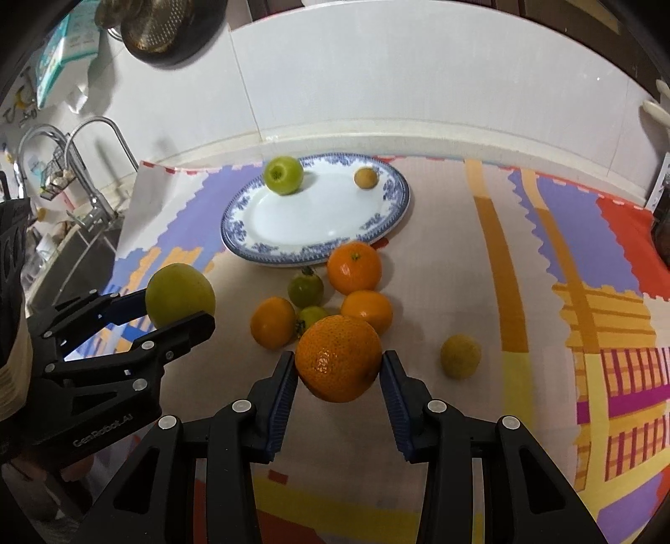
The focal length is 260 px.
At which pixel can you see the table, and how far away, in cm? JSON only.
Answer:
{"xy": [419, 260], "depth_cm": 21.8}

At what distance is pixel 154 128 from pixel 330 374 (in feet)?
1.862

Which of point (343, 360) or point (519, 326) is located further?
point (519, 326)

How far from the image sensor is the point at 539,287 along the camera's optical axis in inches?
7.09

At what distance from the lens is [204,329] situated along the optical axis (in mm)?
136

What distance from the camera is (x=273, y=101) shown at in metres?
0.299

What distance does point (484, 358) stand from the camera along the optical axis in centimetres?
15.6

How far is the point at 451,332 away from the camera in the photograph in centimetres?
17.3

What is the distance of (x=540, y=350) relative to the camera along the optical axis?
0.149m

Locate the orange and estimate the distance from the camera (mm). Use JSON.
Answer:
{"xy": [338, 358], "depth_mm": 99}

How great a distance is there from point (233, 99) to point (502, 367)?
1.554ft

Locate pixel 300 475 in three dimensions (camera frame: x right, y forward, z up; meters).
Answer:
(-0.024, 0.128, -0.116)

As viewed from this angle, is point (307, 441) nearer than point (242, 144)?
Yes

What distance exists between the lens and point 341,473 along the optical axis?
0.417ft

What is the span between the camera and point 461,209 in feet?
0.823

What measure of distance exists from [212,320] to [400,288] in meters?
0.141

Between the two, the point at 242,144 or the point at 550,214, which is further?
the point at 242,144

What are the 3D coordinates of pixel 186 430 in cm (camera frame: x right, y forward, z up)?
(-4.8, 6.2, -4.5)

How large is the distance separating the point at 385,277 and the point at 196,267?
0.668ft
